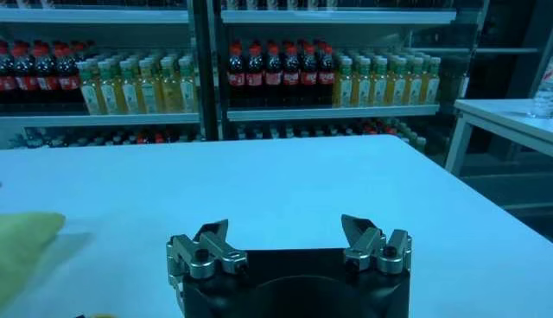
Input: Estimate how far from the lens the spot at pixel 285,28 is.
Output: Around 99.3 cm.
